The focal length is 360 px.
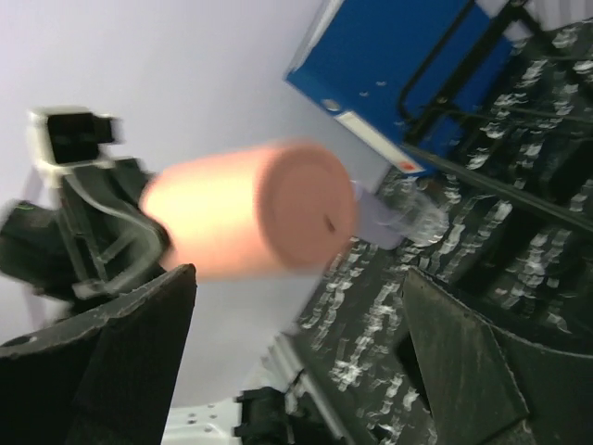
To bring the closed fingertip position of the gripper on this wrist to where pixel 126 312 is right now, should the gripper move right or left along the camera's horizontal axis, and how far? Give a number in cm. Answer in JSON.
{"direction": "left", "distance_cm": 4.4}

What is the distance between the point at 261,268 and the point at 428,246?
47.4 cm

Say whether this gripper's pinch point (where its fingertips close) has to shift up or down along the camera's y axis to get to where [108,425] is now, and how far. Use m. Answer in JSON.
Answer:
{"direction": "down", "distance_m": 0.027}

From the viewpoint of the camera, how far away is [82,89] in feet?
2.060

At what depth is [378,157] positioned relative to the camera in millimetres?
820

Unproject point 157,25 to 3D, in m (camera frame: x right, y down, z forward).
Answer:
(-0.254, -0.358, 0.641)

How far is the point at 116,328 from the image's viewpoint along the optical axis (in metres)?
0.087

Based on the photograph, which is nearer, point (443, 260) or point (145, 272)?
point (145, 272)

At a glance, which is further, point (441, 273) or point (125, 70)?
point (125, 70)

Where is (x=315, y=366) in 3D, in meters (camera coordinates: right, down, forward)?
(0.029, 0.263, 0.680)

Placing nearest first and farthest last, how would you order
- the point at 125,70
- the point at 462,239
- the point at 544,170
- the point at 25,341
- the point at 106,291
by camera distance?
the point at 25,341, the point at 106,291, the point at 544,170, the point at 462,239, the point at 125,70

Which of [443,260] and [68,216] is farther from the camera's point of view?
[443,260]

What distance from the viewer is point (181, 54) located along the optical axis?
0.662 metres

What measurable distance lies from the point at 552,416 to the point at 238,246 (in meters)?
0.137

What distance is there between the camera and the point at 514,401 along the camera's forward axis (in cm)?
7.0

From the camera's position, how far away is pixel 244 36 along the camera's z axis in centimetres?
68.7

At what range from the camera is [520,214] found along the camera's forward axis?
1.279 feet

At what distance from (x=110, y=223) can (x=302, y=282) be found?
598 mm

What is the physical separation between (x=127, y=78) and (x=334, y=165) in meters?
0.617

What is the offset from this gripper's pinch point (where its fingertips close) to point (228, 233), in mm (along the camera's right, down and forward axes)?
(-33, -16, 28)

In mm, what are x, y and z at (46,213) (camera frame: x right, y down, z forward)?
(-228, -11, 323)

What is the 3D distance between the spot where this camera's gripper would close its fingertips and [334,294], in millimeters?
613

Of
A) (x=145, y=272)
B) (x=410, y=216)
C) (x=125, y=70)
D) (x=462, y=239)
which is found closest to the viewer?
(x=145, y=272)

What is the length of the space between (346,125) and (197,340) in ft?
1.811

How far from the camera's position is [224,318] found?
803mm

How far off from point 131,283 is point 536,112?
0.581 m

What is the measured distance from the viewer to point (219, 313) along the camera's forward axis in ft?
2.614
